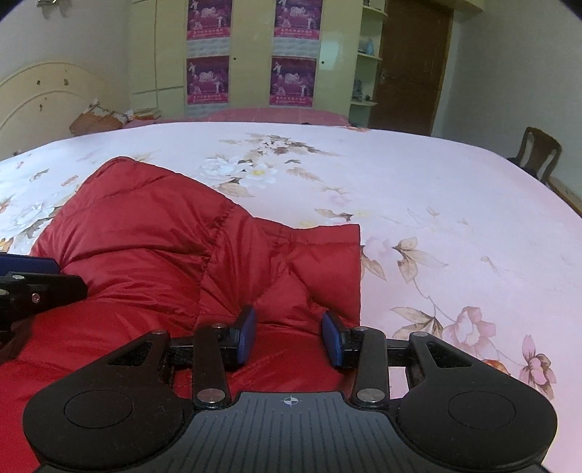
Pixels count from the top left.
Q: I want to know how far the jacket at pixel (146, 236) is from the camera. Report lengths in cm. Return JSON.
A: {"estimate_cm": 16.2}
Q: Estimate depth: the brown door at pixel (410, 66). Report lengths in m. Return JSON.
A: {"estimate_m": 2.179}
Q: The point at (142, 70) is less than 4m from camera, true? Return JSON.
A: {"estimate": true}
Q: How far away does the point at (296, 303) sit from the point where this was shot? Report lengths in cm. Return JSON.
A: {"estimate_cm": 14.3}
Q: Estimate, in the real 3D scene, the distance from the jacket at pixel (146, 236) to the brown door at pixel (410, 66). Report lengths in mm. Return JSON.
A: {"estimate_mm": 3109}
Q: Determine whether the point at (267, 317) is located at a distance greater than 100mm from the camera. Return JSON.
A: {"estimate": true}
